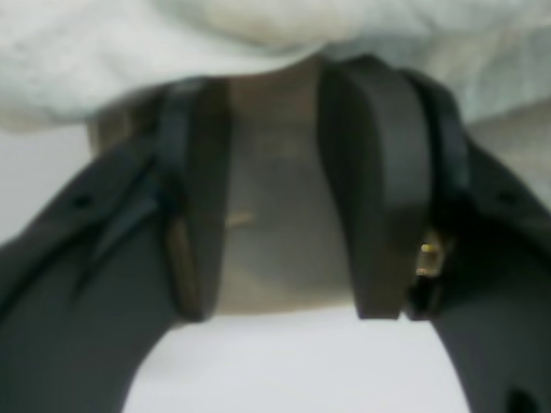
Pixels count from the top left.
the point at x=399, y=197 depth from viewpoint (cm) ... 8.1
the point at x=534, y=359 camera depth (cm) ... 7.2
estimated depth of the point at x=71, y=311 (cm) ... 7.4
